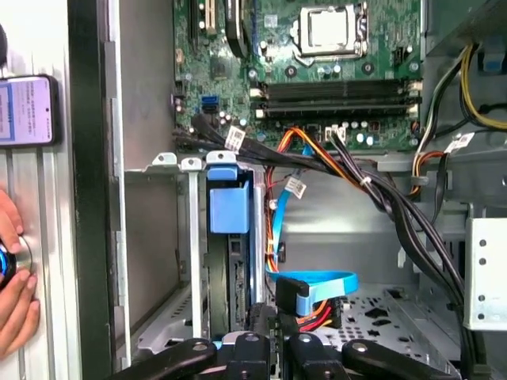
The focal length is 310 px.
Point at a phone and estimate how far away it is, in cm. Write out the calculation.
Position in the image: (28, 111)
Endpoints: (30, 75), (30, 146)
Span in the image = 146 - 75 = 71 px
Actual span ~ 7.8 cm
Depth = focal length * actual span / span in the image = 310 * 7.8 / 71 = 34.1 cm
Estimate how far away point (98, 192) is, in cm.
17.4
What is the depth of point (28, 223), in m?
0.371
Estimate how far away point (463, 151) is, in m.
0.227
